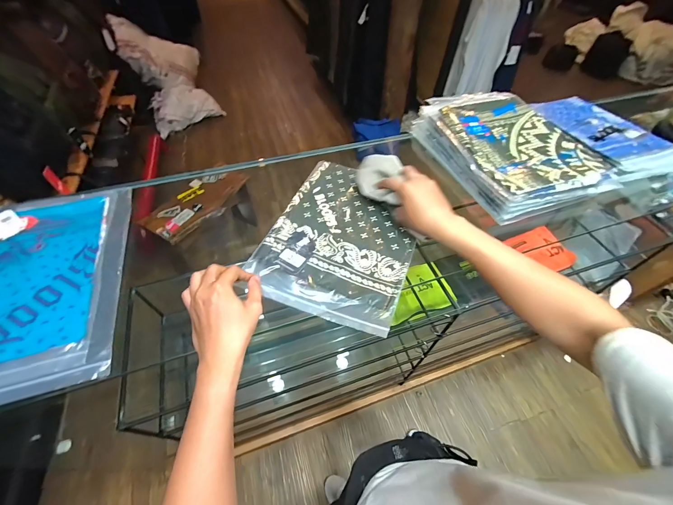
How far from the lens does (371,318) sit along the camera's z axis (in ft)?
1.34

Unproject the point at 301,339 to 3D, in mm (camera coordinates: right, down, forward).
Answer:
(-219, 545, 1792)

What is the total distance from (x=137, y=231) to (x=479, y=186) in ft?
6.08

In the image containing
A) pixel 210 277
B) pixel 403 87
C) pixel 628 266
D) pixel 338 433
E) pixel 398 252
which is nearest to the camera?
pixel 210 277

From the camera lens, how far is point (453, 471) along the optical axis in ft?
1.22

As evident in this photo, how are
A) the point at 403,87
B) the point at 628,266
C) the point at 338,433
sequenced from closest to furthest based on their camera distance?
the point at 628,266, the point at 338,433, the point at 403,87

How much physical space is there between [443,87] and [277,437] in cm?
278.1

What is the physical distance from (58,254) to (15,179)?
4.122 ft

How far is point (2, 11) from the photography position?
3.718ft

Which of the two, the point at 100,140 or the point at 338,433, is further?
the point at 100,140

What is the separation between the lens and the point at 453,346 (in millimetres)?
1414

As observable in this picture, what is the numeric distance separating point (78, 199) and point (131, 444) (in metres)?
1.17

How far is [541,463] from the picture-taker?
1.26m

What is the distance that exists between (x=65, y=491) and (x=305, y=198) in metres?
1.55

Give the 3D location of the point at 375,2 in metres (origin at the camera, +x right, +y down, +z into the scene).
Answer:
(0.273, -1.747, 2.003)

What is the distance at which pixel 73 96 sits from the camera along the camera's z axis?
5.165 ft

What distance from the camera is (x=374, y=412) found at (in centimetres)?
136.7

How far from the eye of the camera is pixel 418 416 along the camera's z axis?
1367 millimetres

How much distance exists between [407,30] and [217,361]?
2.50 metres

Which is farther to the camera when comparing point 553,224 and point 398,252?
point 553,224

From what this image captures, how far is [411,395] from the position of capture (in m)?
1.42

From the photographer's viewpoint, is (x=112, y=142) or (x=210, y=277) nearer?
(x=210, y=277)

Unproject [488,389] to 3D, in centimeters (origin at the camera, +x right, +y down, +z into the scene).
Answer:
(76.9, 69.5, 145.1)
